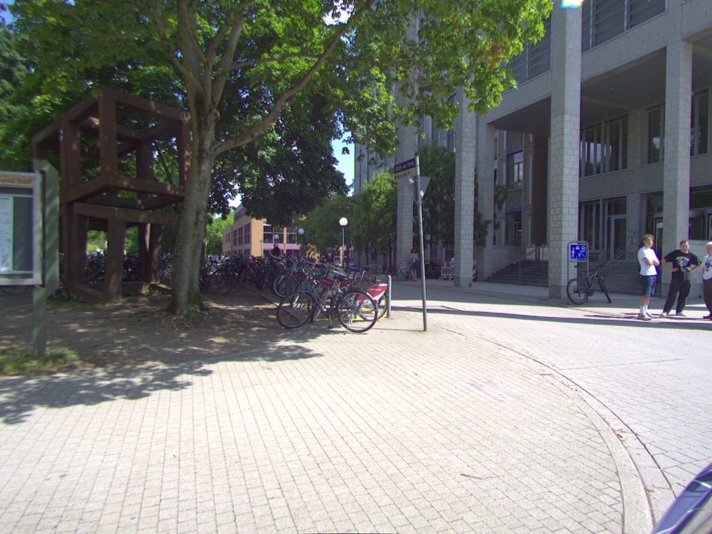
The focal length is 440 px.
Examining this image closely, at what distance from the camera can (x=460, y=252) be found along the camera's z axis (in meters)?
18.9

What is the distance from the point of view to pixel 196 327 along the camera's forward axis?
23.5 feet

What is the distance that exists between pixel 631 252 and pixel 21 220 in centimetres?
2577

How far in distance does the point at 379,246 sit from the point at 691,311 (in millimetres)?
21183

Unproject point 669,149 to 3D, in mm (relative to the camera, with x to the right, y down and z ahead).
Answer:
(11356, -4102, 16104)

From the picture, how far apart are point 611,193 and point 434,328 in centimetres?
2126

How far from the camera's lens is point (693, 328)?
9010 millimetres

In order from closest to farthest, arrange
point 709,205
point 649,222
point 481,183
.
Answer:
point 709,205 < point 649,222 < point 481,183

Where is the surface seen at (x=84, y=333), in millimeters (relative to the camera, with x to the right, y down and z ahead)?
(-4037, 961, 6543)

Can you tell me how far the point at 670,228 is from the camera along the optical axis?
52.7 ft

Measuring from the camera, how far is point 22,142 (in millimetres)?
13723

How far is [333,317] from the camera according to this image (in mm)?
7610

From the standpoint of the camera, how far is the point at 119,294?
11688 millimetres

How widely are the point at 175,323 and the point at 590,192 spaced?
25048mm

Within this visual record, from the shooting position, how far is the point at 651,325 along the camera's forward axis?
9255mm

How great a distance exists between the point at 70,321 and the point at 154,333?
6.60ft

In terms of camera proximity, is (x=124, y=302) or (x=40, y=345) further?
(x=124, y=302)

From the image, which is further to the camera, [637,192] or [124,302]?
[637,192]

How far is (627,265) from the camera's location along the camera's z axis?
776 inches

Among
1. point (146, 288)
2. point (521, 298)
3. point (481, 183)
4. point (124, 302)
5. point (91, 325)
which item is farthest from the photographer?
point (481, 183)

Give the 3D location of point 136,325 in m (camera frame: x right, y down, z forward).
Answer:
(-3.51, 0.91, 7.04)

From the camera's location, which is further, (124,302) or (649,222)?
(649,222)

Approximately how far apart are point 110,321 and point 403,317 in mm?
5354
